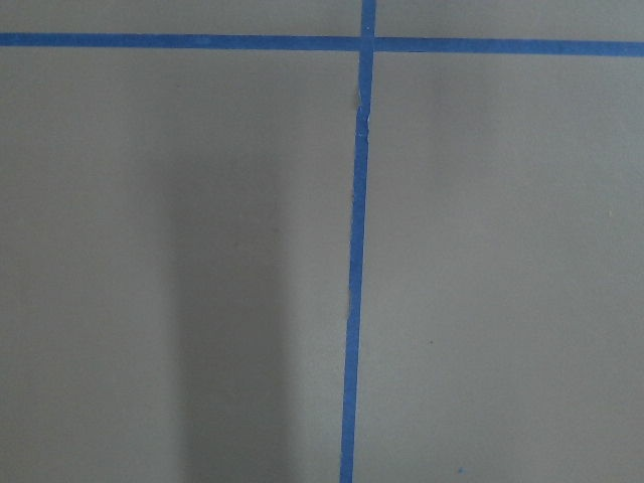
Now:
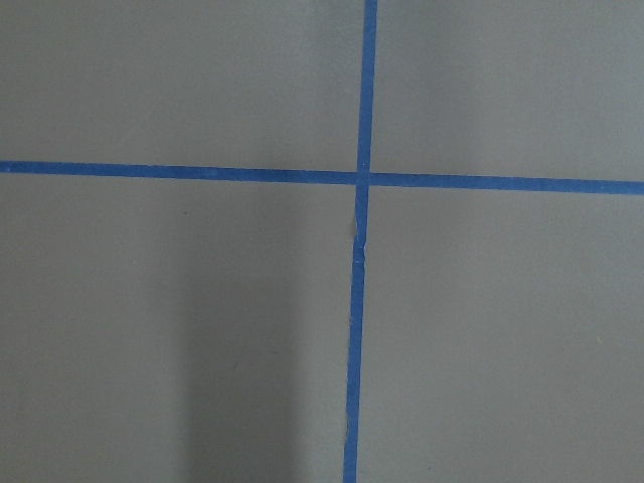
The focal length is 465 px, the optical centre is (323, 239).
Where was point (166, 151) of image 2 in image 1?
[155, 17]
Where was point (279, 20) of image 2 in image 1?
out of view
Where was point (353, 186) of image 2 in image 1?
[357, 52]
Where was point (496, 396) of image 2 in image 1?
[501, 272]
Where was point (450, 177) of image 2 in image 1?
[461, 41]
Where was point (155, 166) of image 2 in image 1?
[144, 34]
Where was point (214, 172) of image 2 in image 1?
[207, 40]
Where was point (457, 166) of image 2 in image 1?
[469, 28]
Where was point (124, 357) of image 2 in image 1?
[123, 237]
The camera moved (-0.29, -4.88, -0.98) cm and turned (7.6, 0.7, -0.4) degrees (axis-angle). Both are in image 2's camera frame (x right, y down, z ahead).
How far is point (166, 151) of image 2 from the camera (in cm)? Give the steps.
In image 1: (155, 17)
Lens distortion: small
With the camera's turn undone = (155, 17) rotated by (-7.6, -0.7, 0.4) degrees = (159, 87)
Disparity in y = 87 - 151 = -64 px
Pixels from centre = 87 - 239 = -152 px
Depth = (focal length · move down - pixels from centre · move ahead) / disparity = (465 · (-4.88) - (-152) · (-0.98)) / (-64) = (-2269.2 - 148.96) / (-64) = -2418.16 / (-64) = 37.8 cm
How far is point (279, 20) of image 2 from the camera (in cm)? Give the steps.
In image 1: out of view, so can't triangulate
Estimated depth ≈ 37.3 cm
